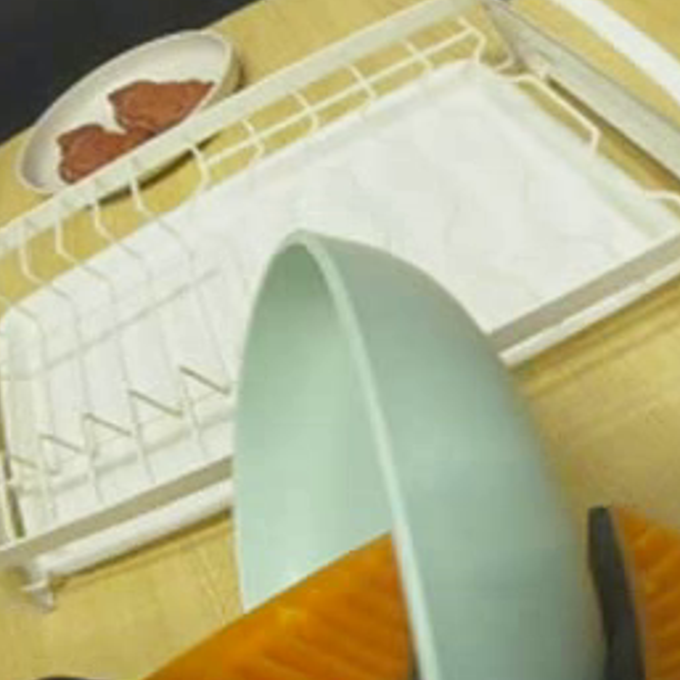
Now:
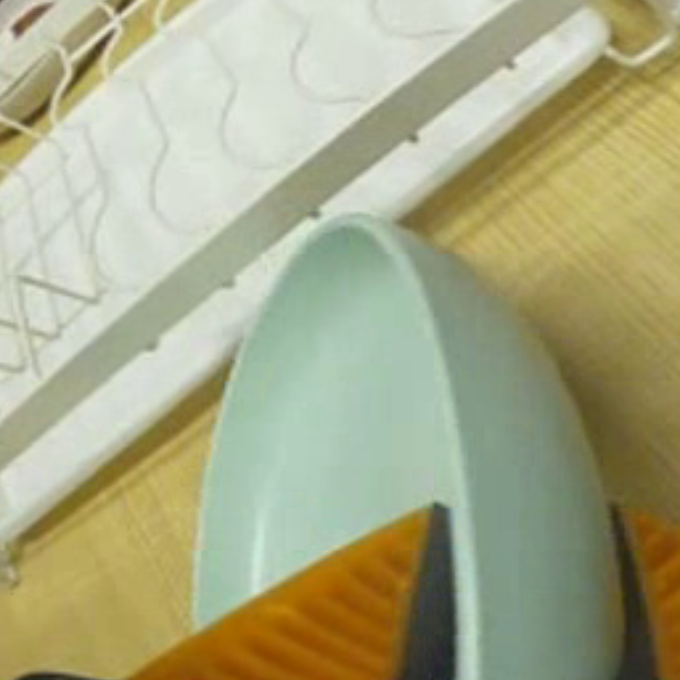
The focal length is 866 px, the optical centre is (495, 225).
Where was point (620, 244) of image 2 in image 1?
[675, 407]
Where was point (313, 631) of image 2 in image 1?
on the gripper
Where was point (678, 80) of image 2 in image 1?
out of view
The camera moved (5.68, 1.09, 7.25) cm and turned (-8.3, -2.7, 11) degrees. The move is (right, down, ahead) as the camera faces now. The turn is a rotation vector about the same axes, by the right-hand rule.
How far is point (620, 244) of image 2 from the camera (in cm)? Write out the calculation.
In image 1: (675, 407)
Lens distortion: too large to triangulate
Depth ~ 24.6 cm
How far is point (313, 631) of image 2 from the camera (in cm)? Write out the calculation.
In image 1: it moves with the camera, so can't triangulate
Depth ~ 9.4 cm
